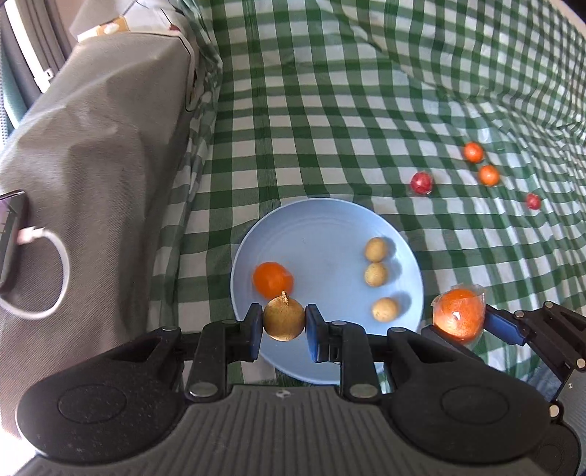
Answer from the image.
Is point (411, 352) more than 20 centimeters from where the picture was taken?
Nope
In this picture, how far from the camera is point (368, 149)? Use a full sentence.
The camera's distance to point (368, 149) comes out to 38.5 centimeters.
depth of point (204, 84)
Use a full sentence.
Point (204, 84) is at a depth of 39.0 centimeters.
